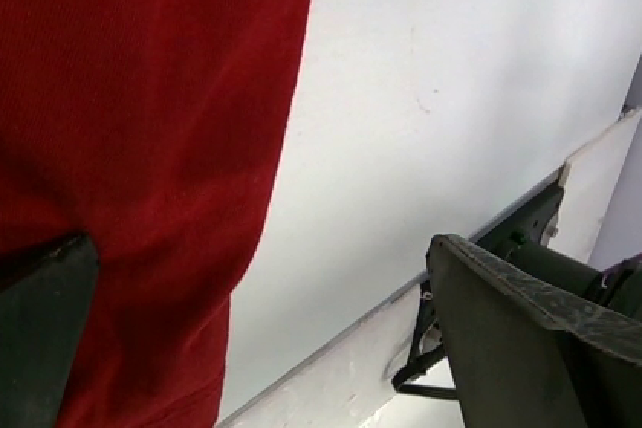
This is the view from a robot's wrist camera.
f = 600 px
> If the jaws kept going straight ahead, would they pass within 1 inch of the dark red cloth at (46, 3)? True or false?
False
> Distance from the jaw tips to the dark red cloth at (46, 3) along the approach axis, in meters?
Something like 0.01 meters.
